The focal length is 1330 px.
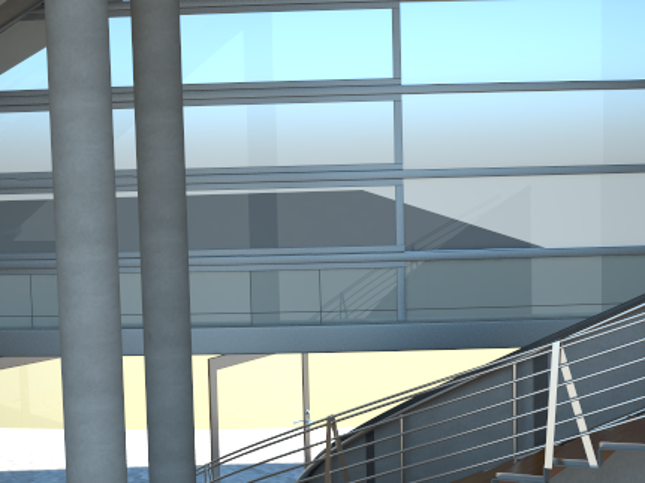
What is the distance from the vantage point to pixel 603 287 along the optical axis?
14436mm

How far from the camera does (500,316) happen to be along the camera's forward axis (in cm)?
1438

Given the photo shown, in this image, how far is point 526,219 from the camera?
1435 cm

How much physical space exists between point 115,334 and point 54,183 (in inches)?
39.2

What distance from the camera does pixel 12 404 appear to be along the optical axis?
14.6 m

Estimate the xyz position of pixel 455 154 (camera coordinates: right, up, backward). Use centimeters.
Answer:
(143, 92, -1428)

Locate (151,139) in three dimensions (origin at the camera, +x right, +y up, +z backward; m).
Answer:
(-1.32, 0.78, -10.33)

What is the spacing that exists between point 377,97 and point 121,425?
6.82 meters

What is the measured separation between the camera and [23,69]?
14526 mm

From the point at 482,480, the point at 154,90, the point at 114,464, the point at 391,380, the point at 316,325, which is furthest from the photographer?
the point at 391,380

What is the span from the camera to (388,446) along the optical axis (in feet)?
35.2

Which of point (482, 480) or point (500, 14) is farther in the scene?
point (500, 14)

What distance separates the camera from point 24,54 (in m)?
14.5

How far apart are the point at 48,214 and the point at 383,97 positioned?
3869mm

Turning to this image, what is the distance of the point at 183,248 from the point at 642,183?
6.09 m

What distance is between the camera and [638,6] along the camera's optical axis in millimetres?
14329

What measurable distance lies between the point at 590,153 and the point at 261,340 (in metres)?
4.07

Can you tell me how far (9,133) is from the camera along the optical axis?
14.6 m

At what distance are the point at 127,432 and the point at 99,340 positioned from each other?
1257 cm

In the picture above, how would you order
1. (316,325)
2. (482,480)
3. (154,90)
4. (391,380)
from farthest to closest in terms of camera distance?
(391,380) → (316,325) → (154,90) → (482,480)

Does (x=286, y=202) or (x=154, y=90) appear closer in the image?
(x=154, y=90)

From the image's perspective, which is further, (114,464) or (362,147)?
(362,147)

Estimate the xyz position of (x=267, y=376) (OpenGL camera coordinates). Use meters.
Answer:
(-0.63, -1.54, -15.05)
